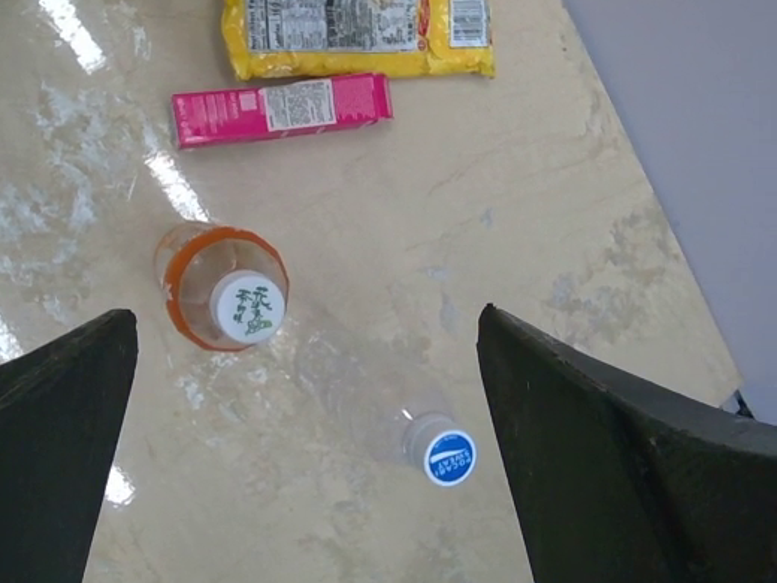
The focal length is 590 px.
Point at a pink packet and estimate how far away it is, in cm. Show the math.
Location: (344, 102)
Edge pixels: (175, 122), (389, 97)
Size in pixels = √((389 - 175)² + (122 - 97)²) = 215 px
Real size ≈ 16.7 cm
Distance from the camera = focal length × real size / size in pixels = 590 × 16.7 / 215 = 45.8 cm
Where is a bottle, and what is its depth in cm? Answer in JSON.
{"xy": [224, 281], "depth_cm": 25.1}
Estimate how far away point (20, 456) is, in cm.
9.0
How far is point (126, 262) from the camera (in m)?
0.442
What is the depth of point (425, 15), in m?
0.482
